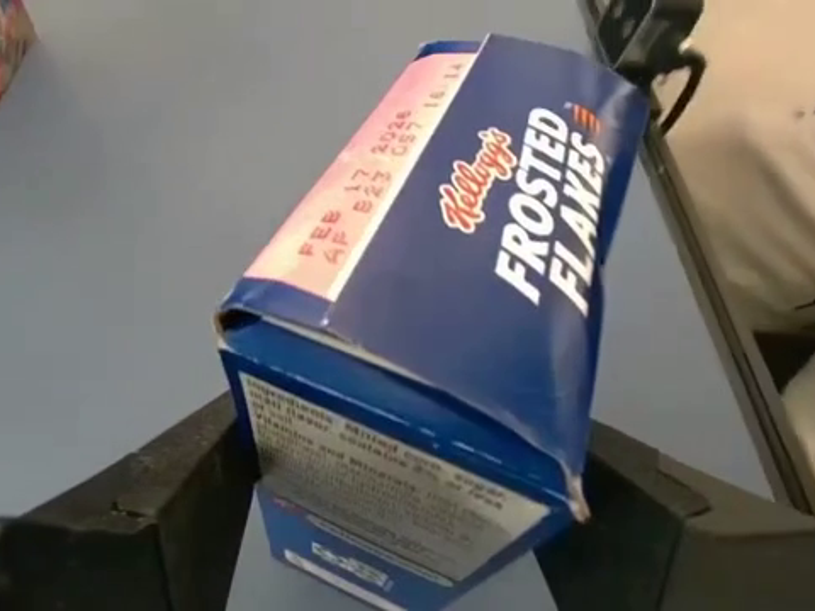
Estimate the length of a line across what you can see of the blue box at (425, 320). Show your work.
True size: about 4.9 cm
Opposite edges: (230, 292), (598, 345)
Apparent size = sqrt((598 - 230)^2 + (345 - 292)^2) = 372 px
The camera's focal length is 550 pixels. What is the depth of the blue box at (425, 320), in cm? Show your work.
Distance from the camera = focal length * true size / apparent size = 550 * 4.9 / 372 = 7.2 cm
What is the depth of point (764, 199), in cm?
50.2
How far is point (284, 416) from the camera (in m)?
0.077
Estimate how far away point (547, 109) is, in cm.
9.2
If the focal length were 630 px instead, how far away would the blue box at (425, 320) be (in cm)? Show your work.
Distance from the camera = focal length * true size / apparent size = 630 * 4.9 / 372 = 8.3 cm
